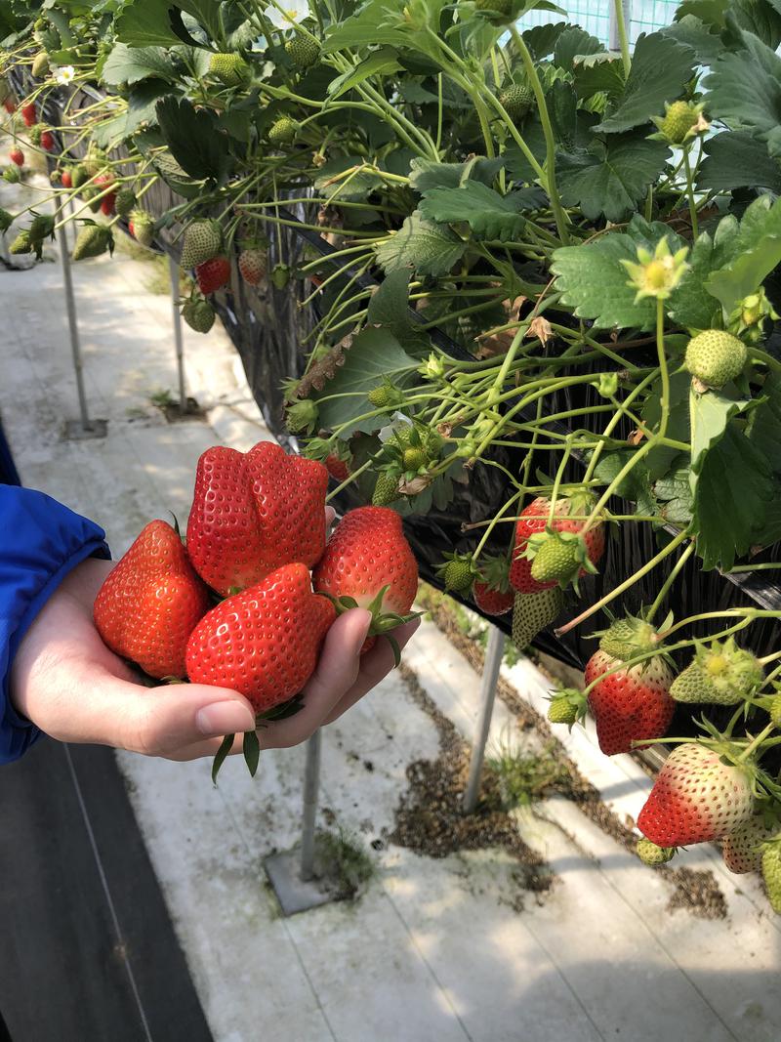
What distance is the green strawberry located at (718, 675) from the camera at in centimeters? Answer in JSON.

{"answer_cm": 46.9}

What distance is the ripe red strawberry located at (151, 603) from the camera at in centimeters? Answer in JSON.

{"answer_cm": 53.6}

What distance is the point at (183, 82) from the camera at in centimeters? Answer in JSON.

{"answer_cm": 71.3}

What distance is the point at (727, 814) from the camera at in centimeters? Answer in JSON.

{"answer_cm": 49.0}

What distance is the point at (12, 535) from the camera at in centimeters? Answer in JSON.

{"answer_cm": 59.2}

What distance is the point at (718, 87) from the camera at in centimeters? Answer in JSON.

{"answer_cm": 48.8}

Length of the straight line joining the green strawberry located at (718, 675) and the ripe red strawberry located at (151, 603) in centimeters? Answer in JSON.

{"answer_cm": 20.6}

